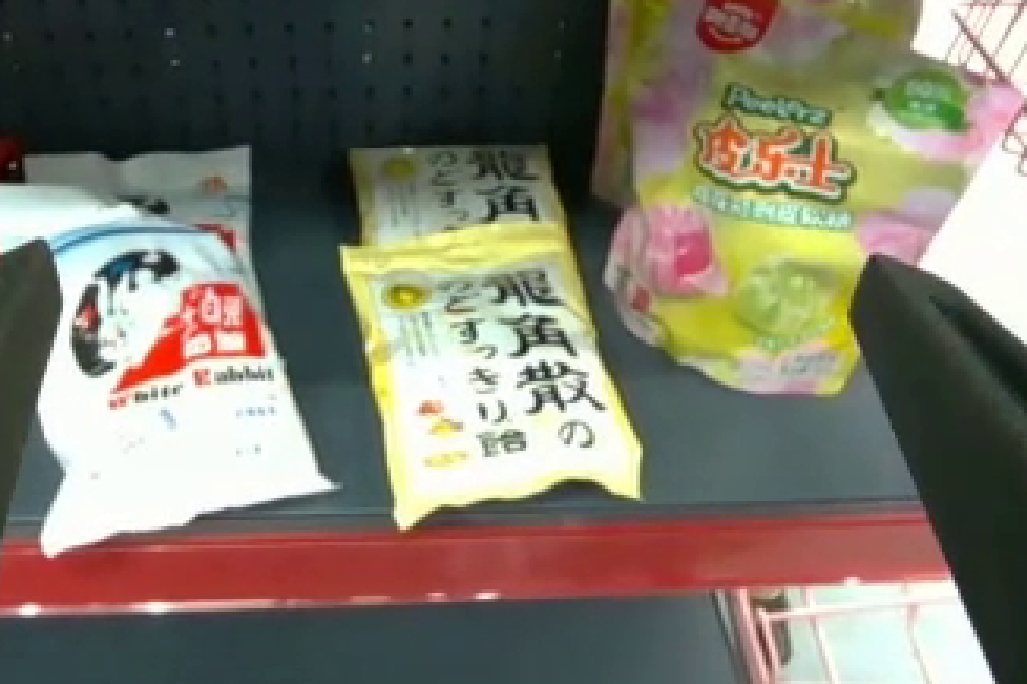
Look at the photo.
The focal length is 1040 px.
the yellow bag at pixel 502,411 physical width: 119 millimeters.
